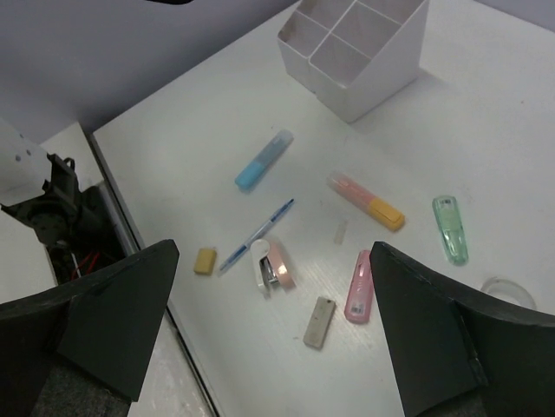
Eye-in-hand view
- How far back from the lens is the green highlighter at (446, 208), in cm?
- 41.1 cm
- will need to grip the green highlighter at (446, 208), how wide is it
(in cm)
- 2.3 cm
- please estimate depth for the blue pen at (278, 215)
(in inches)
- 18.5 in
